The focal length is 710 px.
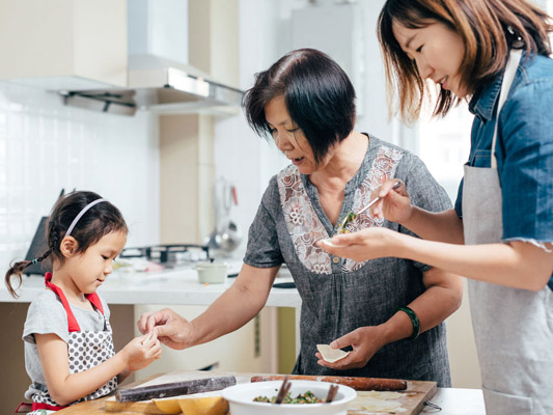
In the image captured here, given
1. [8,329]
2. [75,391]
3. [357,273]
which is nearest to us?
[75,391]

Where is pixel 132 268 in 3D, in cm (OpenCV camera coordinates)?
(-51, 21, 251)

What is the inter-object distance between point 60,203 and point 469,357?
4.35ft

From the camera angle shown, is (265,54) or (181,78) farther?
(265,54)

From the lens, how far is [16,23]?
8.67 feet

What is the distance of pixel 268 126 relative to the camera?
1.58 metres

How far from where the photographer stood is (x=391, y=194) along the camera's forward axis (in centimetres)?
126

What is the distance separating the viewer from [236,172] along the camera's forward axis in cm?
395

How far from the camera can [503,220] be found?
36.9 inches

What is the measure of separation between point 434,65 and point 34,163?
7.18ft

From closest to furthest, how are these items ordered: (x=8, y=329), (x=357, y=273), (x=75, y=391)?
(x=75, y=391) < (x=357, y=273) < (x=8, y=329)

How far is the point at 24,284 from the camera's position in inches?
89.9

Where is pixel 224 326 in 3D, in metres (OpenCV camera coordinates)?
(-0.12, 0.27, 1.61)

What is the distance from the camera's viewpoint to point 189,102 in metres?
3.39

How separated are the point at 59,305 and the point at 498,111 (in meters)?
0.89

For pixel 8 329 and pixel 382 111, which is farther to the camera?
pixel 382 111

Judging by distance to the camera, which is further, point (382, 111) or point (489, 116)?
point (382, 111)

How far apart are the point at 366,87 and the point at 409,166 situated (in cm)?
256

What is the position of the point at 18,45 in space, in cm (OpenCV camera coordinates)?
(-96, -60, 264)

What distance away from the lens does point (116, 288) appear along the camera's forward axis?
2.18 m

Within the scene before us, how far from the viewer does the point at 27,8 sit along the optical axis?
2.64 metres

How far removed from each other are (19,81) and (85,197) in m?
1.42

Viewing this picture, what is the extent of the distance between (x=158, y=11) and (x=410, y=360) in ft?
6.86
